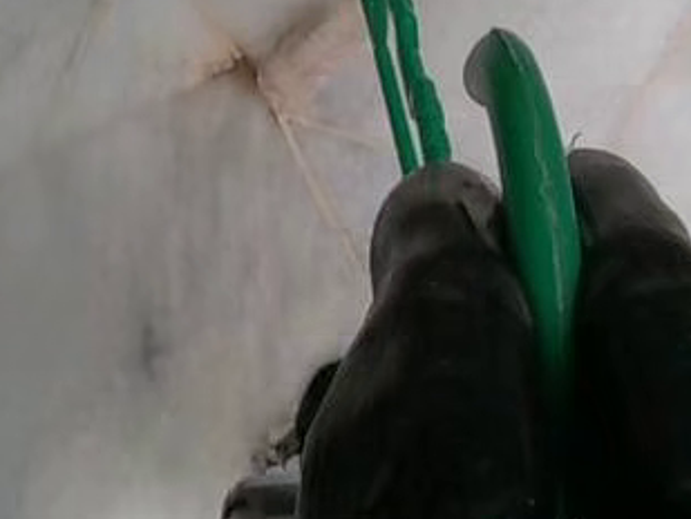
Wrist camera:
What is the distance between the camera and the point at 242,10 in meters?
That's 0.662 meters.

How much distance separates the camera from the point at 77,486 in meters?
The depth is 0.654 meters.

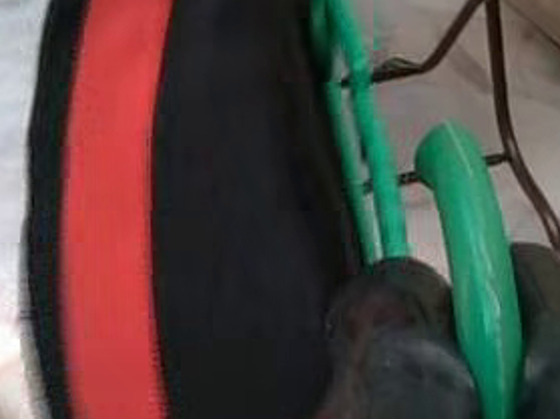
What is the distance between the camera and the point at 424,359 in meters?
That's 0.068 meters.

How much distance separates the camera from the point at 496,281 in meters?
The depth is 0.073 meters.

